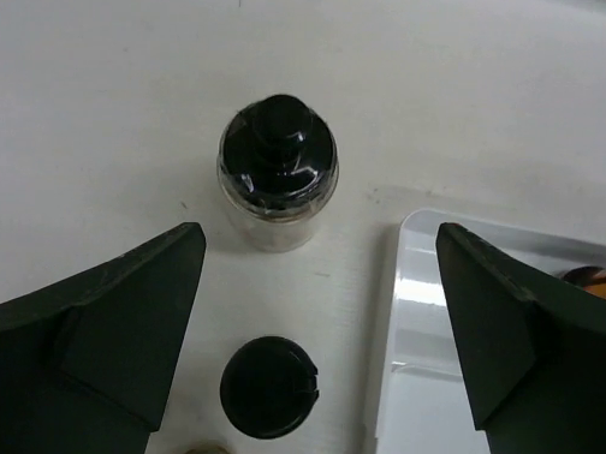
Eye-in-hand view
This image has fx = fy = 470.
[request] Estimate how far the white tray seen at (419,422) sits to the left or right of the gripper tips.
[reply] Right 0.058 m
[request] what is distance of the white tray seen at (419,422) to the camera
[reply] 0.294 m
